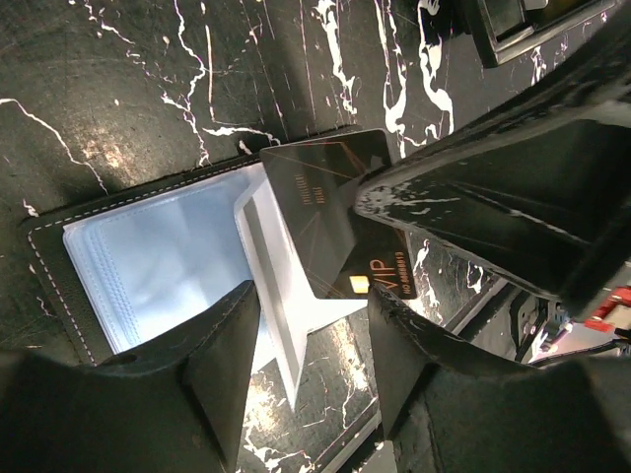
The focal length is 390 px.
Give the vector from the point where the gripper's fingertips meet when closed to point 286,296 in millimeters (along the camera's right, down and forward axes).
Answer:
(-12, 6, 26)

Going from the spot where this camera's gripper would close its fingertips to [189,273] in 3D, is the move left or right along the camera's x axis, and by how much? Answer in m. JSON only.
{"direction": "left", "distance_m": 0.051}

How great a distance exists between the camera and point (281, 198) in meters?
0.17

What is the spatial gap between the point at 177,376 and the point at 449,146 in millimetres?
110

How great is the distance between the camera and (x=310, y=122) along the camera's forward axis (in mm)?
189

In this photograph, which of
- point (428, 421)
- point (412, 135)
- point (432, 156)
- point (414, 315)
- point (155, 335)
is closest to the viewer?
point (428, 421)

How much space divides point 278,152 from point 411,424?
0.11 m

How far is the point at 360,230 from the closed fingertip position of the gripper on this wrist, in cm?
3.5

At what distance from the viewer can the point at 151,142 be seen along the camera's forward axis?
146 mm

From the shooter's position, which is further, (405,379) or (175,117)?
(175,117)

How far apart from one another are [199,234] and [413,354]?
0.11 metres

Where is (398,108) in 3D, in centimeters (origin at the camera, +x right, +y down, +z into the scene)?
(4.8, -7.7, 22.5)

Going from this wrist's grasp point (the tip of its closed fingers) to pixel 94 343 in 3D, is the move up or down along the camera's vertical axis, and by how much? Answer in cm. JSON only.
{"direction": "down", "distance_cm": 2.1}

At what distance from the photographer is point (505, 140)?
4.67 inches

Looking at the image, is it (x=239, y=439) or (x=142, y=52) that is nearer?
(x=239, y=439)

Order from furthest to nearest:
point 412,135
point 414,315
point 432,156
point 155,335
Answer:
point 412,135 > point 155,335 > point 432,156 > point 414,315

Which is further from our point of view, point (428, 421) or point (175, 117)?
point (175, 117)

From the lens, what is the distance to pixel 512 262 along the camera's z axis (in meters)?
0.14

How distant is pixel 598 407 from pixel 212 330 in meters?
0.08

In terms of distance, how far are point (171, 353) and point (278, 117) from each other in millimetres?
128

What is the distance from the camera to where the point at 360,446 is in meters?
0.28

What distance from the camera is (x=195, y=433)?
7.4cm

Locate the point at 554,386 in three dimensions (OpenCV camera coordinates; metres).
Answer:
(0.024, 0.015, 0.039)

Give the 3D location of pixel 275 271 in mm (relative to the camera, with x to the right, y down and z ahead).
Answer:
(-18, 14, 166)

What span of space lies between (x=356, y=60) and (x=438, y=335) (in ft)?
0.52

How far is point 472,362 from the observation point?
73 mm

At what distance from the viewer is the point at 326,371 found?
237mm
